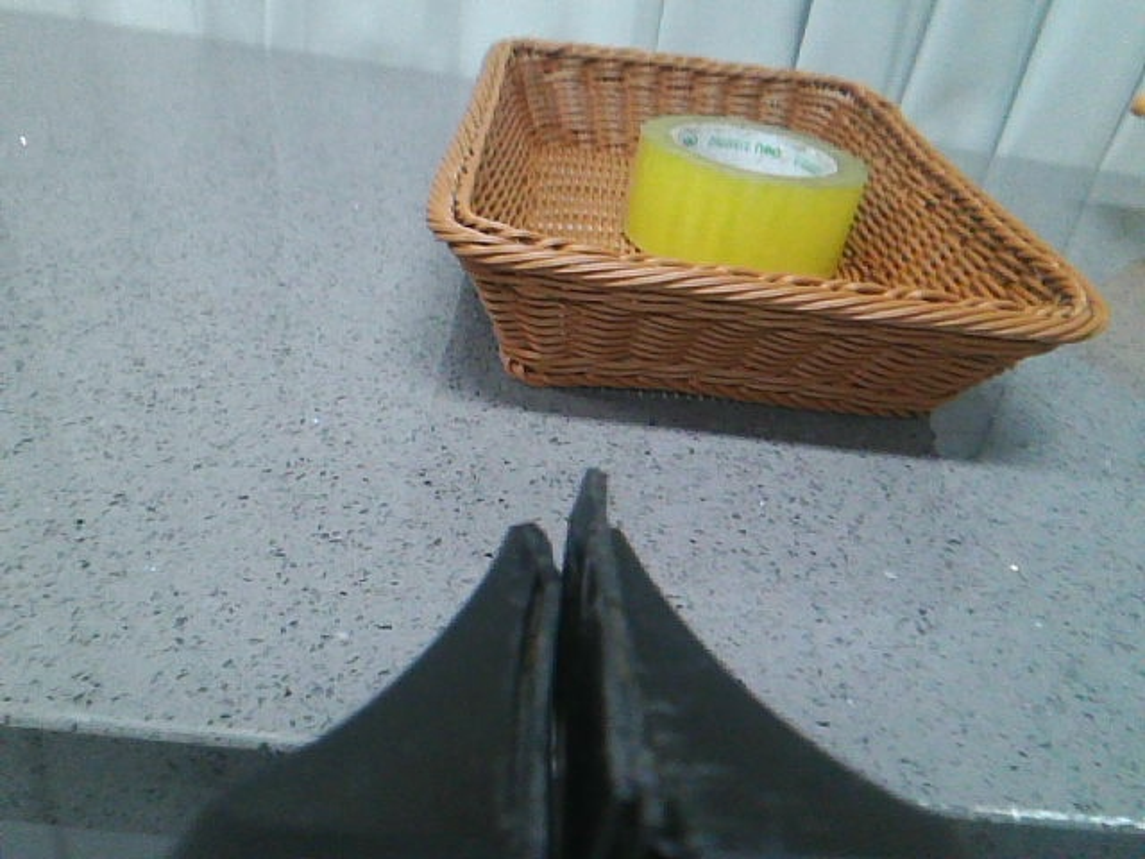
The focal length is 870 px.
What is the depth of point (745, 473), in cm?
30.8
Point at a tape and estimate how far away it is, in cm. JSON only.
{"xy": [725, 192], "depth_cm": 38.8}
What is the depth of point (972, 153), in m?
0.756
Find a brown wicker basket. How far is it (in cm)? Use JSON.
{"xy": [754, 348], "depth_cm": 31.5}
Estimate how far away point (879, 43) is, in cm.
71.4
